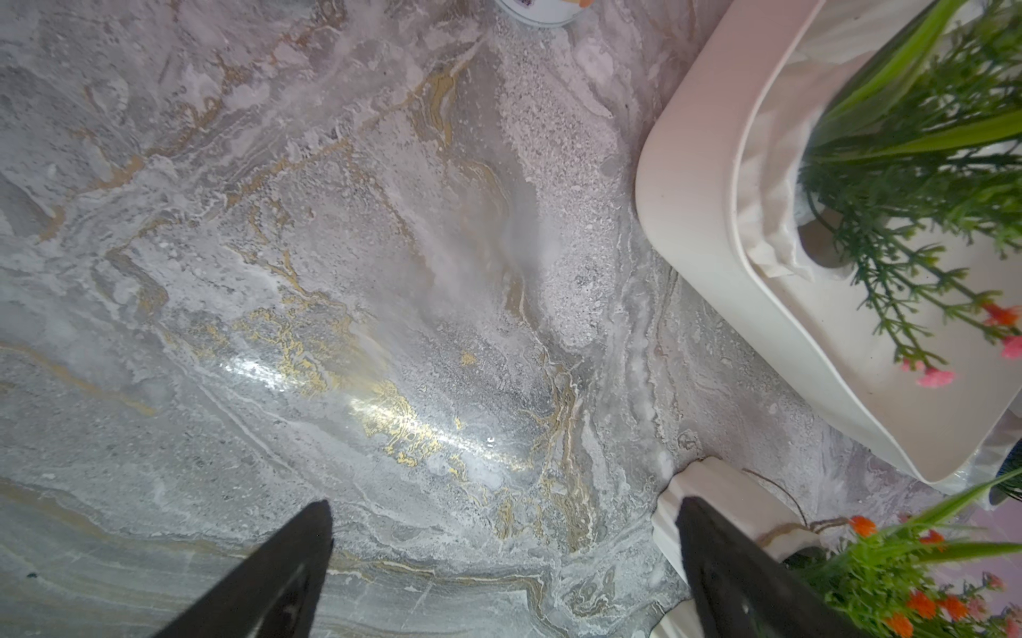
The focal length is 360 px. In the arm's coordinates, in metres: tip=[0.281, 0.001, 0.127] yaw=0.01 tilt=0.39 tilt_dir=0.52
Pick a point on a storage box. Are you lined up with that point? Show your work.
Storage box: at (691, 210)
Where the gripper would land: (438, 353)
Gap right in the picture ≈ 0.108 m
Gap up in the picture ≈ 0.072 m
Picture right, in the arm's axes = (cos(yaw), sin(yaw)) = (cos(0.01), sin(0.01)) = (1.000, 0.010)
Picture up, in the arm's axes = (-sin(yaw), cos(yaw)) = (-0.010, 1.000)
Move = gap right · picture right + gap up · picture up = 0.108 · (1.000, 0.010) + 0.072 · (-0.010, 1.000) = (0.107, 0.073) m
Target = tip + move = (0.281, 0.001) + (0.107, 0.073) = (0.388, 0.074) m
Distance to move = √(0.107² + 0.073²) = 0.130 m
Lined up (within 0.02 m)? 0.130 ≥ 0.02, so no
